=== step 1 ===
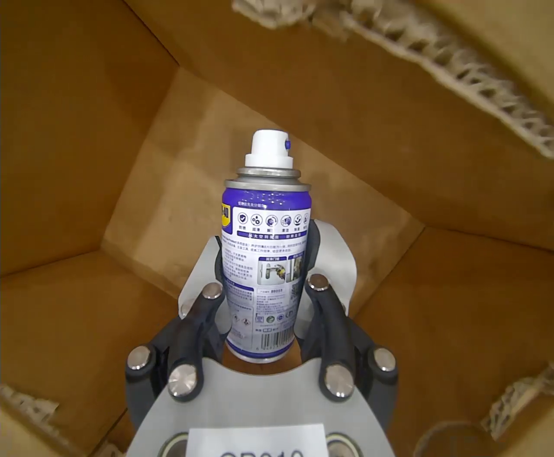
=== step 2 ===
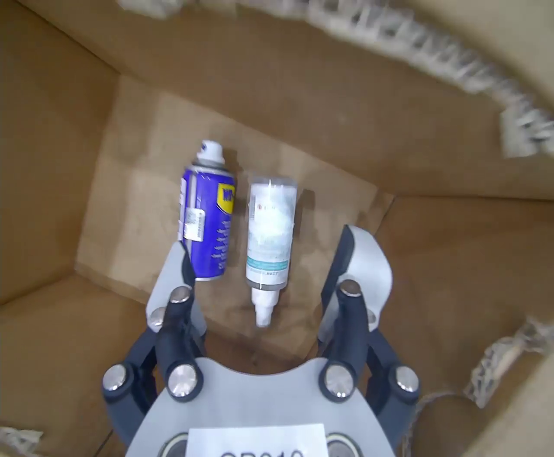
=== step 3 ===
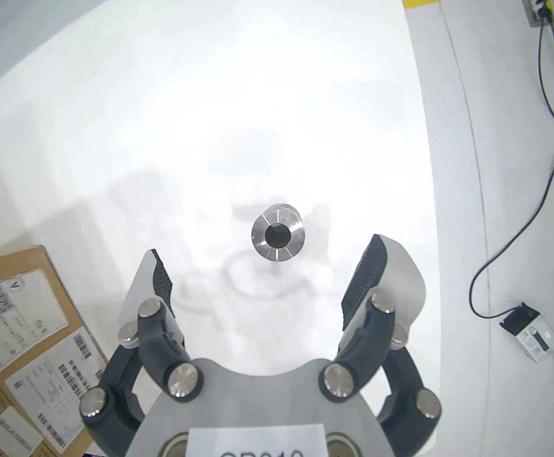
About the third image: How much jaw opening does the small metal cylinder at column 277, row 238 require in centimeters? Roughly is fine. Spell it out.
Four centimetres

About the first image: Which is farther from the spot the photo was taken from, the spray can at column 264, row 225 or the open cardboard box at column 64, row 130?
The open cardboard box

